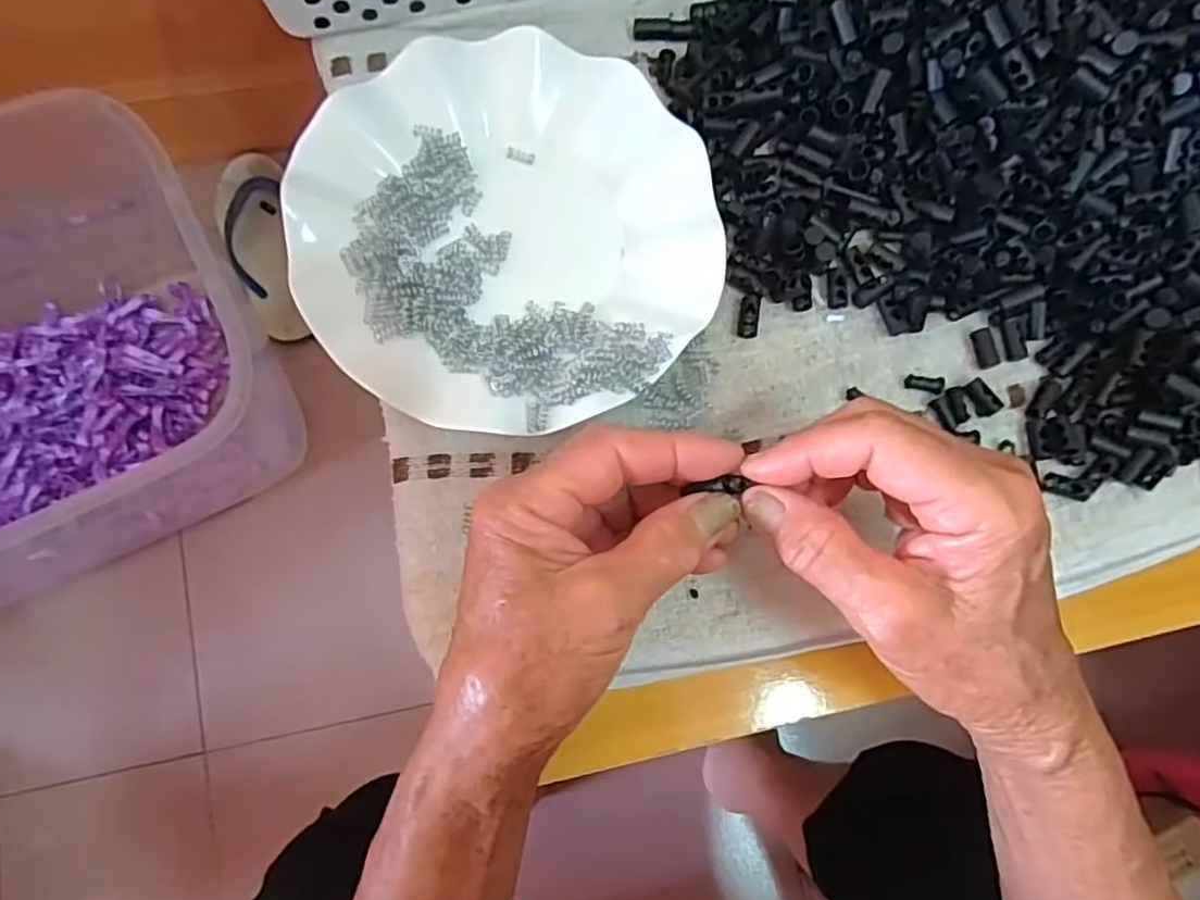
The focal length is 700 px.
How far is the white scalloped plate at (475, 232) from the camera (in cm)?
31.2
